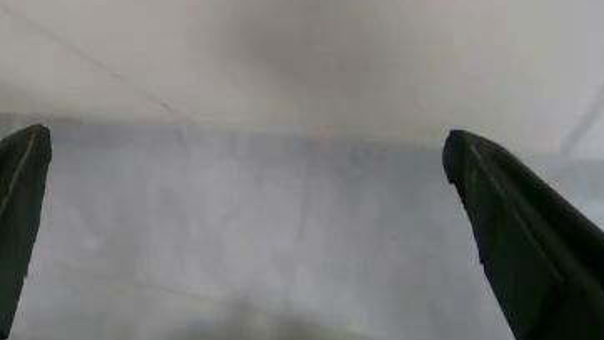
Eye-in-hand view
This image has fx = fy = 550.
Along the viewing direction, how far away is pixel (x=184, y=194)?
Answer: ~80.6 cm
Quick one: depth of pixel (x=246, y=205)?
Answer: ~77.5 cm
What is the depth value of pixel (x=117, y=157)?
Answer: ~85.1 cm
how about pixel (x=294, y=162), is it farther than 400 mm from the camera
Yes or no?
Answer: Yes
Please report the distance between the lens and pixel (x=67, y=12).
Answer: ~36.5 cm
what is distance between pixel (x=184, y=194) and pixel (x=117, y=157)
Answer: ~14.1 cm
